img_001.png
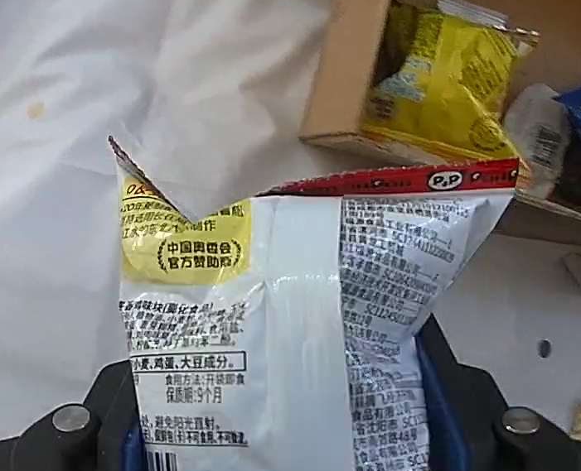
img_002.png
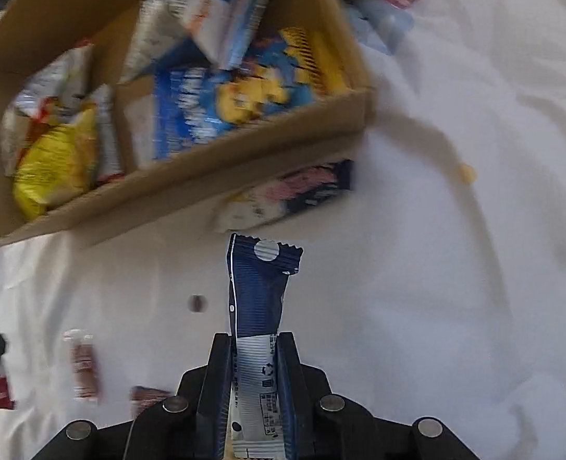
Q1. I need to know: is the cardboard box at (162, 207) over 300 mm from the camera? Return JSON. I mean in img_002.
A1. {"answer": false}

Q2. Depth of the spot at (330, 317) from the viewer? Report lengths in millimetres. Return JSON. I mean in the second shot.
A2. {"answer_mm": 157}

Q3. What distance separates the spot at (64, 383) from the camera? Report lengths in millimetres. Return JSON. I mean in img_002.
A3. {"answer_mm": 209}

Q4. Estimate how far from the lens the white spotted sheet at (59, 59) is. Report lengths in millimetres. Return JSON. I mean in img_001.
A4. {"answer_mm": 236}

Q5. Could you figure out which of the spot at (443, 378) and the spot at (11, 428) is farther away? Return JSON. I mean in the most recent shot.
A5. {"answer": "spot at (11, 428)"}

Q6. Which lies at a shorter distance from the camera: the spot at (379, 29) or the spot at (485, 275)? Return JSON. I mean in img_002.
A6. {"answer": "spot at (485, 275)"}

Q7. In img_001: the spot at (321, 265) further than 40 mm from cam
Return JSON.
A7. {"answer": true}

